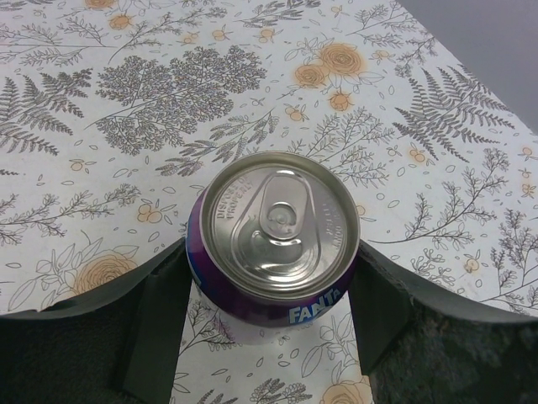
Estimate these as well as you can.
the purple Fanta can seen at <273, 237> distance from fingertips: 4 centimeters
